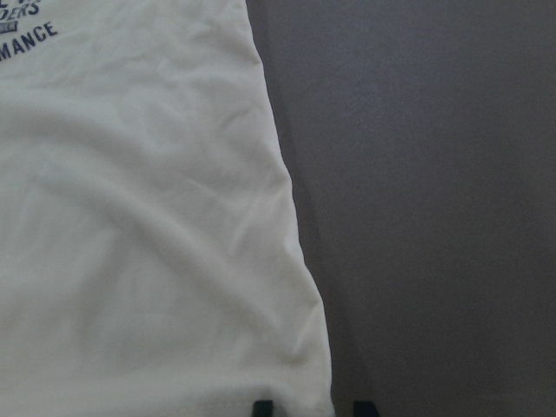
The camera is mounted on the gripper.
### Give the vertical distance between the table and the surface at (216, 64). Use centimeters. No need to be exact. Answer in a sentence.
The surface at (216, 64) is 0 centimetres above the table.

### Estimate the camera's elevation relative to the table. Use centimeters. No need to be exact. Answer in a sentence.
The camera is 18 centimetres above the table.

